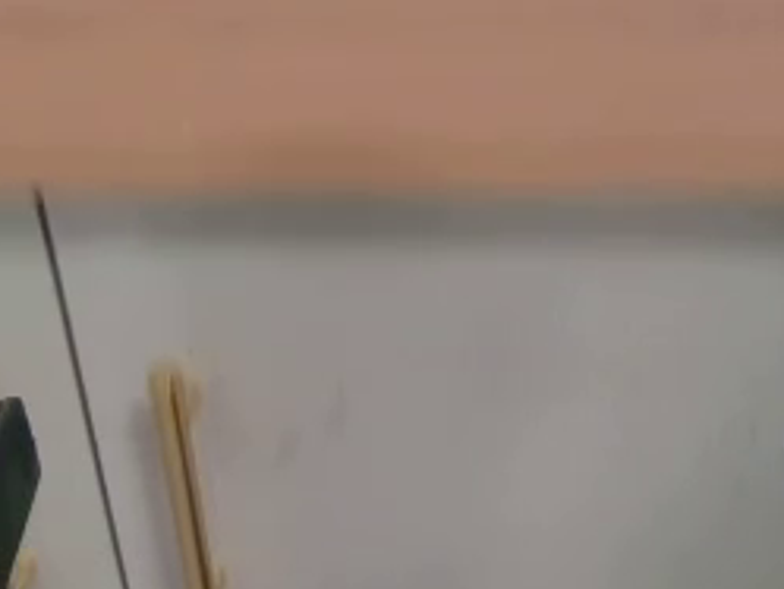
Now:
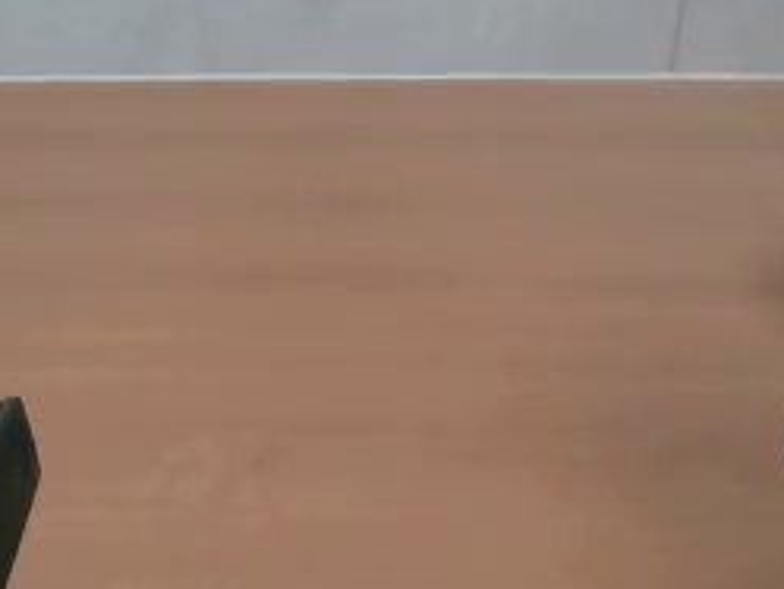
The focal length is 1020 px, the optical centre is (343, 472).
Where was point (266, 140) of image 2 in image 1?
out of view
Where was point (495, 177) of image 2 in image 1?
out of view
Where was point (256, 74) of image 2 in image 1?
out of view
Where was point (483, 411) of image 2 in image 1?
out of view
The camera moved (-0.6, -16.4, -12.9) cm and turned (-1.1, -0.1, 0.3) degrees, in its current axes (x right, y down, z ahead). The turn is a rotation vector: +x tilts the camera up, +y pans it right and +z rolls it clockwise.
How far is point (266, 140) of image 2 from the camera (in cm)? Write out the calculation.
In image 1: out of view, so can't triangulate
Depth by eye ≈ 76.2 cm
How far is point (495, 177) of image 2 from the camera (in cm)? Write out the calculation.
In image 1: out of view, so can't triangulate
Depth by eye ≈ 70.6 cm
